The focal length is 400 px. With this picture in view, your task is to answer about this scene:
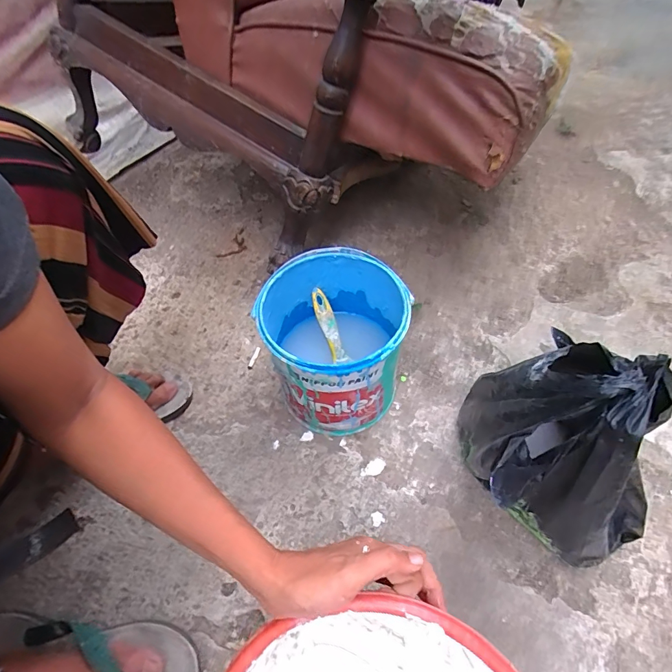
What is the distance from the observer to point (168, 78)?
0.657 meters

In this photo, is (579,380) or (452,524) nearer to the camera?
(579,380)

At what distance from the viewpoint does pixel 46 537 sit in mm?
341

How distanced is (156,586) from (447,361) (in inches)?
19.73

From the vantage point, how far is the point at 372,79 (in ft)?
1.834

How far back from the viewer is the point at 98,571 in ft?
1.564

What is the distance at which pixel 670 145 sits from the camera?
0.997m

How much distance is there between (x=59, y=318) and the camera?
0.971ft

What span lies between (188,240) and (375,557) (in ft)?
2.523

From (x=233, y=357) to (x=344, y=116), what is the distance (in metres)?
0.411

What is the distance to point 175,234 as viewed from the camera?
87.3cm

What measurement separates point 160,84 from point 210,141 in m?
0.134

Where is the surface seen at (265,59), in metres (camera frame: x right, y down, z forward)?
(-0.108, -0.423, 0.611)

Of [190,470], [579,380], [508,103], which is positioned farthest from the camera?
[508,103]

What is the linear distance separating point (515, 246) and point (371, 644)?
2.421 feet

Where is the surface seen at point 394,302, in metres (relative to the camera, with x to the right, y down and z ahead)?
(0.079, -0.045, 0.541)

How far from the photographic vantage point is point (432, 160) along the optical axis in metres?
0.584

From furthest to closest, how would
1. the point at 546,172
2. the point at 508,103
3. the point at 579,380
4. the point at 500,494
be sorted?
the point at 546,172 > the point at 508,103 > the point at 500,494 > the point at 579,380

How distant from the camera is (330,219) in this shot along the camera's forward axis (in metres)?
0.910

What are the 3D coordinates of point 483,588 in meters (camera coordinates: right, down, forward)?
(0.169, 0.289, 0.457)

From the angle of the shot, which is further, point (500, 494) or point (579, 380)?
point (500, 494)

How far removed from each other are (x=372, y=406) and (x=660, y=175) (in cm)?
92.8
